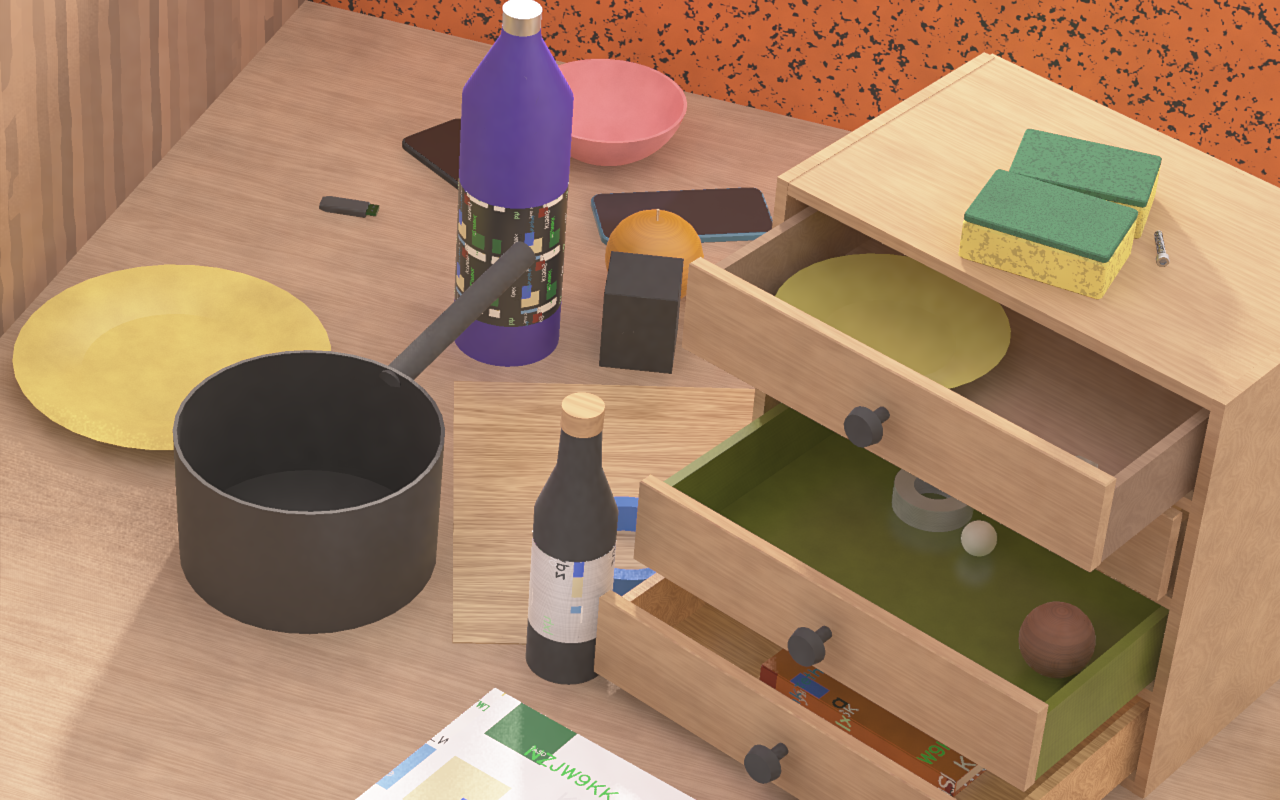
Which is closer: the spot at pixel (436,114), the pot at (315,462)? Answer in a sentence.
The pot at (315,462) is closer.
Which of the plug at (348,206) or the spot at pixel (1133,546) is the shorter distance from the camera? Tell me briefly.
the spot at pixel (1133,546)
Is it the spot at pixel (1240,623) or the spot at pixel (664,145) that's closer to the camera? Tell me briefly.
the spot at pixel (1240,623)
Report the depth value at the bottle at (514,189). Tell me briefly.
Close to 8.8 feet.
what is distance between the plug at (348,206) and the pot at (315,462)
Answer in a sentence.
It comes to 1.2 feet.
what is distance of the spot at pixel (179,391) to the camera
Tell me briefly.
Roughly 8.9 feet from the viewpoint.
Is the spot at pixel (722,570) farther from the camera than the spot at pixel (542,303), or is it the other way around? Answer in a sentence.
The spot at pixel (542,303) is farther.
